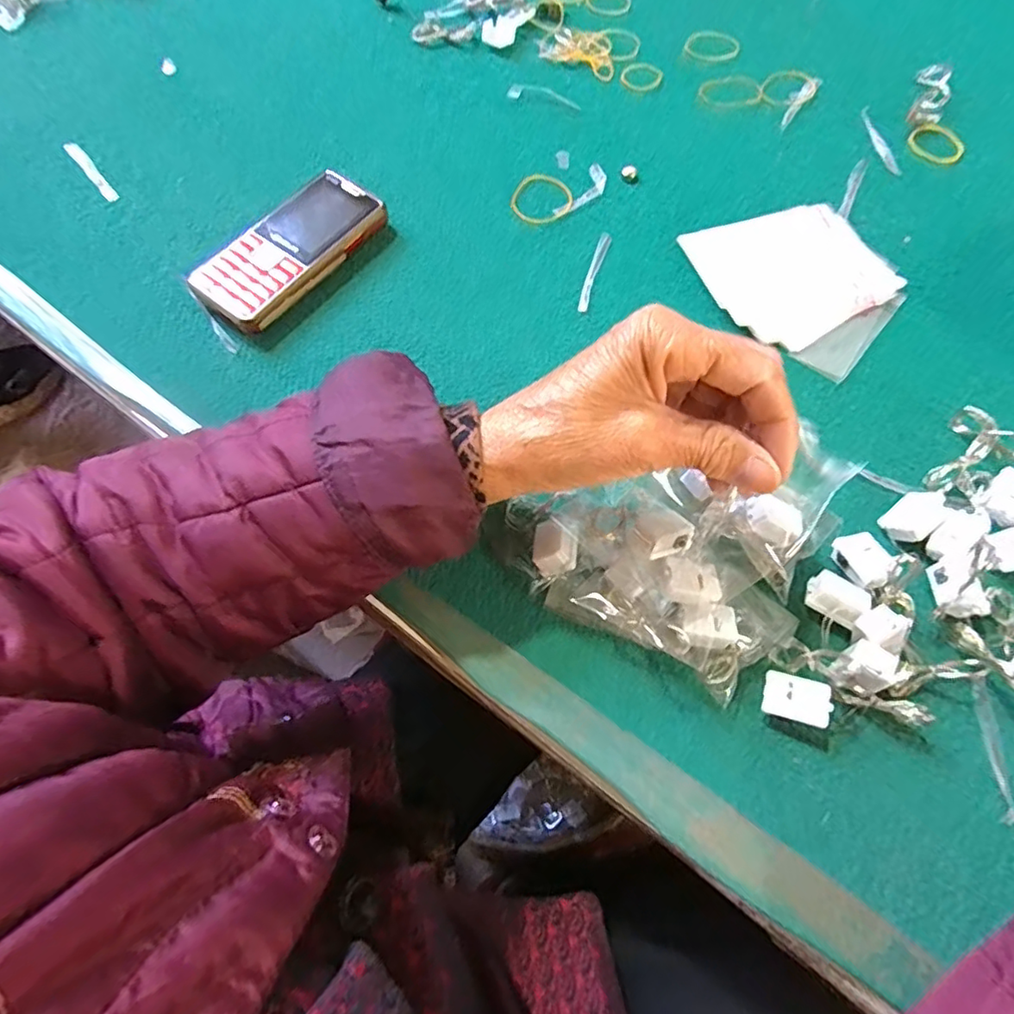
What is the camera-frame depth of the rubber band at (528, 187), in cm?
39.8
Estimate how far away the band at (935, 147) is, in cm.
41.7
